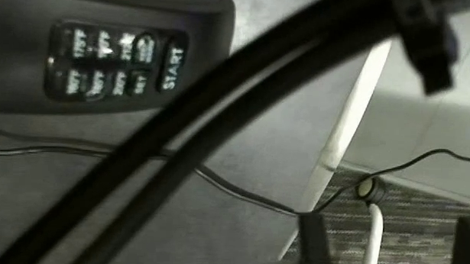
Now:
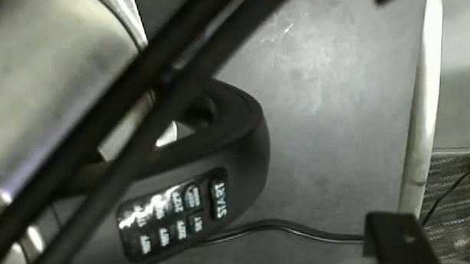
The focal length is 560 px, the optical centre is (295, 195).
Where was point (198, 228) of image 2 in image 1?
[138, 90]
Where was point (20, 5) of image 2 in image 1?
out of view
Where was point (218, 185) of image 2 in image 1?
[175, 50]
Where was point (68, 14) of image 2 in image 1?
out of view
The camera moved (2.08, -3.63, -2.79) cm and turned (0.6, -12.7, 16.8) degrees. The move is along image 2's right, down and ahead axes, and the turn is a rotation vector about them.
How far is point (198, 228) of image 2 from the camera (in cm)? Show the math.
Match in image 1: (138, 90)
Lens distortion: small
Without the rotation = (138, 90) rotated by (-0.6, 12.7, -16.8) degrees = (243, 130)
Disparity in y = 130 − 228 = -98 px
Pixels from centre = 130 − 195 = -65 px
Depth = (focal length × move down − pixels from centre × move ahead) / disparity = (560 × (-3.63) − (-65) × (-2.79)) / (-98) = (-2032.8 − 181.35) / (-98) = -2214.15 / (-98) = 22.6 cm
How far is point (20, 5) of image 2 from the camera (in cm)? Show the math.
Match in image 1: out of view, so can't triangulate
Estimated depth ≈ 28.8 cm
